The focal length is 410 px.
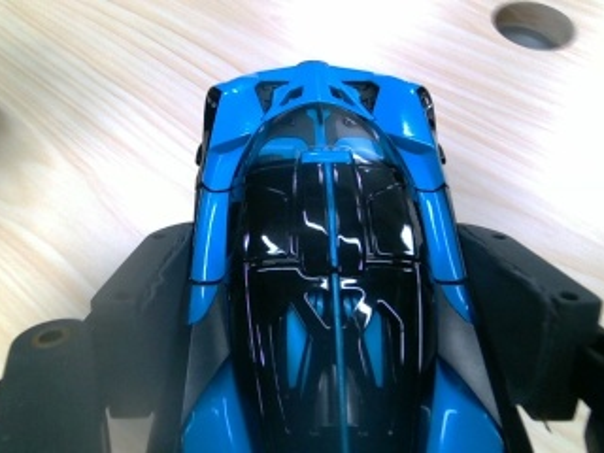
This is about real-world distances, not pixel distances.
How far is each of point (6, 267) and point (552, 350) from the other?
201mm

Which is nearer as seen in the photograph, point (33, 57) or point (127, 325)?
point (127, 325)

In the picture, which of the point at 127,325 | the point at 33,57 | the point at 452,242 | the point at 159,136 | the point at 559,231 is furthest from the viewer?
the point at 33,57

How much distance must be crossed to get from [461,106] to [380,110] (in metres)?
0.15

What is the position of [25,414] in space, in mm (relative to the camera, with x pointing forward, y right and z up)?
(47, -33, -22)

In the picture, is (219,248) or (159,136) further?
(159,136)

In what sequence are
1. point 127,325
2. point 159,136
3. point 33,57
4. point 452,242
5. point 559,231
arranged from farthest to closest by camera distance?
point 33,57
point 159,136
point 559,231
point 452,242
point 127,325

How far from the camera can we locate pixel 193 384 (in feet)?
0.22

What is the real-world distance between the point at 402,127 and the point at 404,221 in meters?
0.03

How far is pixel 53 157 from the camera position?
0.669 ft

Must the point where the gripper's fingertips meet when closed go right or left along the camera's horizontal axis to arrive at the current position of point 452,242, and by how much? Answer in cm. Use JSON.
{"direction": "right", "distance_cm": 2.6}

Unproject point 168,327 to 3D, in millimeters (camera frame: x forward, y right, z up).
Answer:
(71, -23, -18)

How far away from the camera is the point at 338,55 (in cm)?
24.4

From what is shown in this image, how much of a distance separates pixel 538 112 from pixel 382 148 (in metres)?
0.18

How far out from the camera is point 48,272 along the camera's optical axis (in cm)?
17.3

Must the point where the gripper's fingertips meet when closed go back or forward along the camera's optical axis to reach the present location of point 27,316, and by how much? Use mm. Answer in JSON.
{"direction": "forward", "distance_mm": 51}

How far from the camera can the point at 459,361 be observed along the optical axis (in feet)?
0.24

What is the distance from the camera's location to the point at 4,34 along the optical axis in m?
0.25

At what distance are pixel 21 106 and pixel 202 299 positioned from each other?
216 millimetres

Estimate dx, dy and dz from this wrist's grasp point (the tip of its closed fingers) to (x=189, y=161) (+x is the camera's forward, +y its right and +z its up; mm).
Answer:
(91, -61, 39)

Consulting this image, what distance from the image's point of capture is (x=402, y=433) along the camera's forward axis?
7.0 cm

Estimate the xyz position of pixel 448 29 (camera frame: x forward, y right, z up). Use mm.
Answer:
(257, 91, 123)

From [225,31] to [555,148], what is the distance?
200 mm

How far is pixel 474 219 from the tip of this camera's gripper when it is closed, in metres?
0.11

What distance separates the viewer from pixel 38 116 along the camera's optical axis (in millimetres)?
218

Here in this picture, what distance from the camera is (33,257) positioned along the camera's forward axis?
0.578 ft

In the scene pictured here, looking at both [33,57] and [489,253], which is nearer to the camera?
[489,253]
